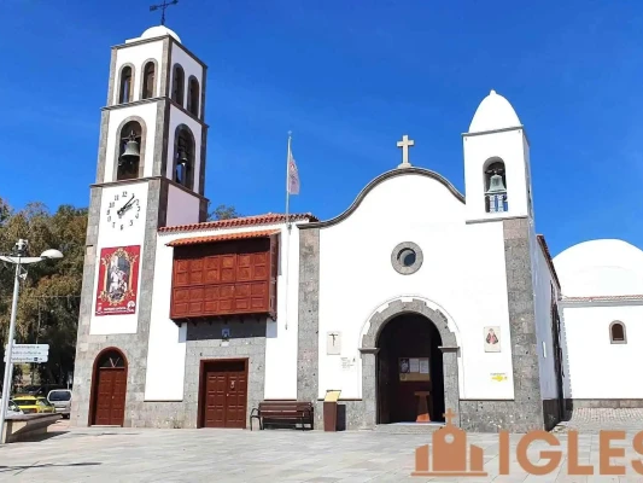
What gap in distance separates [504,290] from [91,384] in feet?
43.1

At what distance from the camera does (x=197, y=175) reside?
23569 mm

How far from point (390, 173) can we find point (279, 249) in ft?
13.2

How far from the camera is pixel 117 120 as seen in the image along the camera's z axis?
22.7 meters

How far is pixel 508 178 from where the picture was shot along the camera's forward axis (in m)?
17.4

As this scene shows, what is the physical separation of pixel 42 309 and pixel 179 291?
580 inches

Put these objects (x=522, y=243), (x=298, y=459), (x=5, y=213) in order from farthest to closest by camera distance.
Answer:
(x=5, y=213) > (x=522, y=243) > (x=298, y=459)

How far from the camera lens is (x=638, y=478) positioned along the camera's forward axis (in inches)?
338

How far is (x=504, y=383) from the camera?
1617 cm

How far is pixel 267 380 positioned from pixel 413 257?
5.52 meters

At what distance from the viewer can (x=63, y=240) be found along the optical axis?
34.0 metres

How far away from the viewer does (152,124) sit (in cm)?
2196

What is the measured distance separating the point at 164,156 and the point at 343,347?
29.8 ft

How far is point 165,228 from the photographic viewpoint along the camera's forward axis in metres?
20.9

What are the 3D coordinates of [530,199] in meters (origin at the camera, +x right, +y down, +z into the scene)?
(5.90, -1.18, 17.85)

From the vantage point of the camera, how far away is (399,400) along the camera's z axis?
18.7 m

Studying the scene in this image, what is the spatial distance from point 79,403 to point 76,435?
10.9 ft

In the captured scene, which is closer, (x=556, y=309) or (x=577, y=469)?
(x=577, y=469)

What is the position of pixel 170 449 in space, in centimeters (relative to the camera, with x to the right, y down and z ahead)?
(-311, 430, 1336)

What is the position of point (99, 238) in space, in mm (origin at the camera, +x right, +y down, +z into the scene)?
(-7433, -100, 21822)

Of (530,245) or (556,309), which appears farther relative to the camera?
(556,309)

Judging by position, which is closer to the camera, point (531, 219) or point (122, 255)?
point (531, 219)

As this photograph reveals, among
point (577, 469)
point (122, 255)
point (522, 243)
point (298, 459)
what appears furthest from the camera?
point (122, 255)
